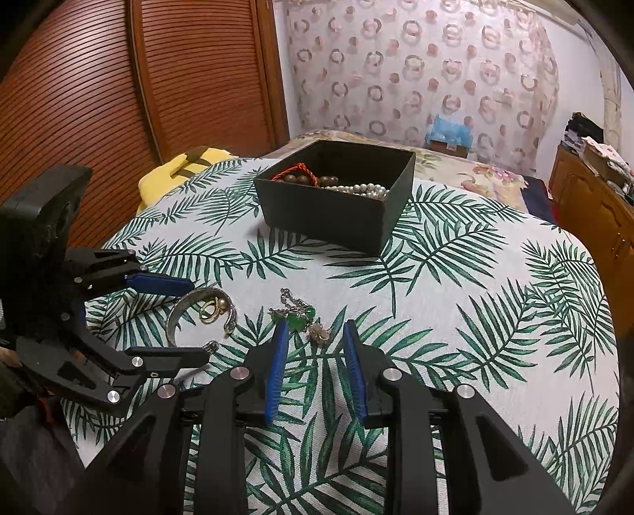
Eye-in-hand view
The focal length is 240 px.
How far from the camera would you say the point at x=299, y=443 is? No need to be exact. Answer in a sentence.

From where the picture was taken, the point at x=299, y=443 is about 0.11 meters away.

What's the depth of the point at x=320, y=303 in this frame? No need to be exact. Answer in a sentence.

From where the picture was taken, the point at x=320, y=303 is about 0.18 meters away.

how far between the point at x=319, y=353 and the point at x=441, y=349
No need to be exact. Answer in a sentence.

The point at x=319, y=353 and the point at x=441, y=349 sit about 0.08 meters from each other.

